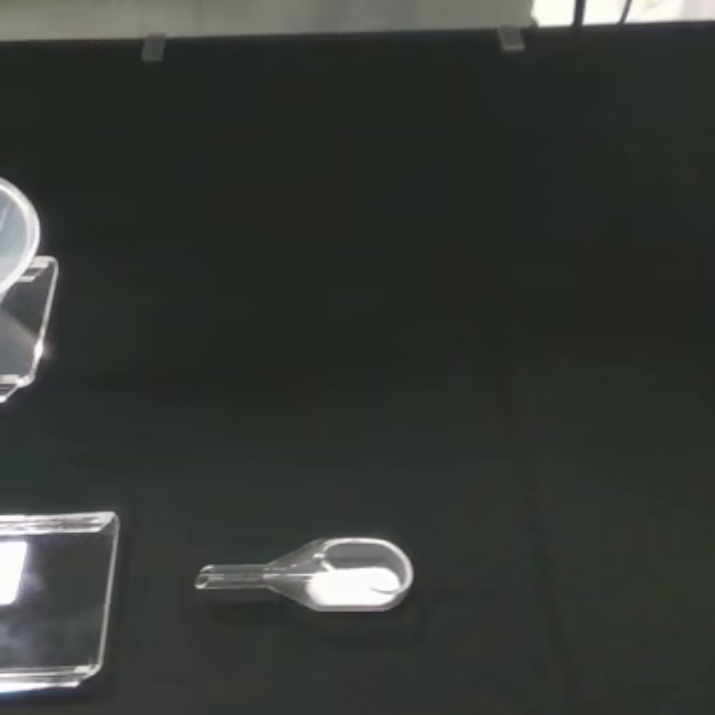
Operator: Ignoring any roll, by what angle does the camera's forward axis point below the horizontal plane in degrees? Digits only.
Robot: 43
